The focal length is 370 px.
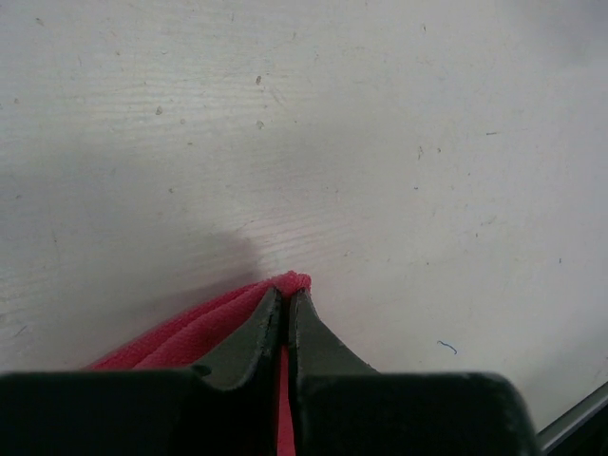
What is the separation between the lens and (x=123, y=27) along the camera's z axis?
133 mm

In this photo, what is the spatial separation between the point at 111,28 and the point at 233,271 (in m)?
0.105

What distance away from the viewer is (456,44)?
210 millimetres

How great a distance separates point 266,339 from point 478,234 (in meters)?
0.201

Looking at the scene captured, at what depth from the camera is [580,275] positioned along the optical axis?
32.6 centimetres

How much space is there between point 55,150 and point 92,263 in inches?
1.69

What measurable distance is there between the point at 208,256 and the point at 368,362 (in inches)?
4.64

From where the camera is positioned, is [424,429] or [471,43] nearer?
[424,429]

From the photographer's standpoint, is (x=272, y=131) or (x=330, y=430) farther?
(x=272, y=131)

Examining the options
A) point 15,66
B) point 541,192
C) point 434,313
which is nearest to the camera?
point 15,66

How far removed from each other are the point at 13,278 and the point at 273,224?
0.100 meters

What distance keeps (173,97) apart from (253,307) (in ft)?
0.290

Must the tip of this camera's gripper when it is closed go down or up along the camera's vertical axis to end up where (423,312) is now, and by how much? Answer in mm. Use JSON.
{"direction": "down", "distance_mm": 27}

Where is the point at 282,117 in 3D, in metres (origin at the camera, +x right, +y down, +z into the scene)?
(-0.013, -0.052, 0.168)

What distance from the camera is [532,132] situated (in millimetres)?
258

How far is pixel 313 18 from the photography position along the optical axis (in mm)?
167

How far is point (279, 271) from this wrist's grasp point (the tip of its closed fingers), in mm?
33

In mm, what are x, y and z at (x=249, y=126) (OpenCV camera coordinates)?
(-27, -45, 161)

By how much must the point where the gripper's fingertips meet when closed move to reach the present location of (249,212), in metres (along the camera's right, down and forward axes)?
(-0.019, -0.033, 0.020)

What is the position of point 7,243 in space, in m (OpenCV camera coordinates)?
(-0.105, 0.004, 0.127)

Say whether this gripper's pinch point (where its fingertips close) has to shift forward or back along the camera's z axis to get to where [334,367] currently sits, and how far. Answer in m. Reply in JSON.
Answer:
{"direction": "back", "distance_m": 0.074}

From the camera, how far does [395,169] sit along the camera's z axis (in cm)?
20.4

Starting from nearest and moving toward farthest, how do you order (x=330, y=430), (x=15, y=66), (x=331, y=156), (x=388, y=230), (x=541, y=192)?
1. (x=330, y=430)
2. (x=15, y=66)
3. (x=331, y=156)
4. (x=388, y=230)
5. (x=541, y=192)

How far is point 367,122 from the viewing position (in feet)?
0.623

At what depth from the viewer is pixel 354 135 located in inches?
7.39

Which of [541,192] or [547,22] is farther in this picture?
[541,192]

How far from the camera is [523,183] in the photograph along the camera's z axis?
263 mm
